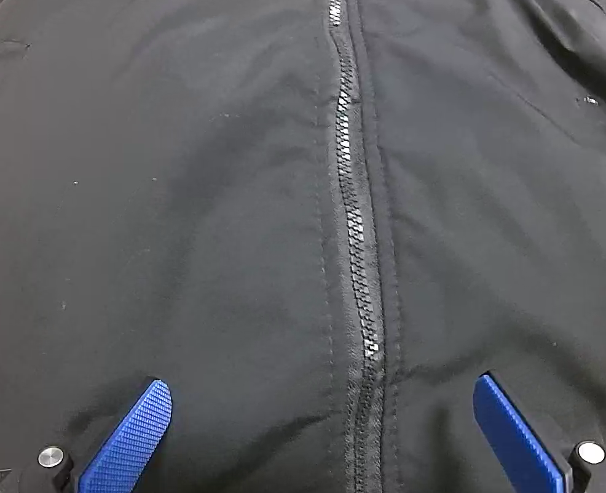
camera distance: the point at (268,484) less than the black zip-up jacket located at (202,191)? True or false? true
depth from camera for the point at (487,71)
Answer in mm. Maybe 192 millimetres.
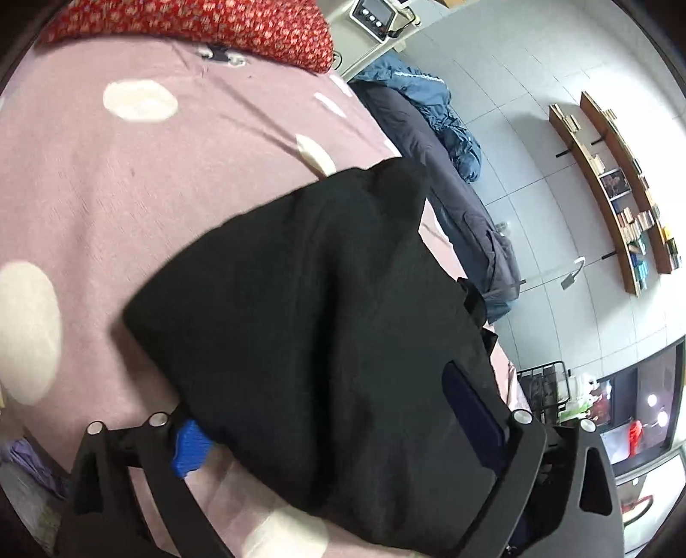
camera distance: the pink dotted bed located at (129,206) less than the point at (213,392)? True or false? false
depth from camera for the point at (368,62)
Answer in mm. Maybe 822 millimetres.
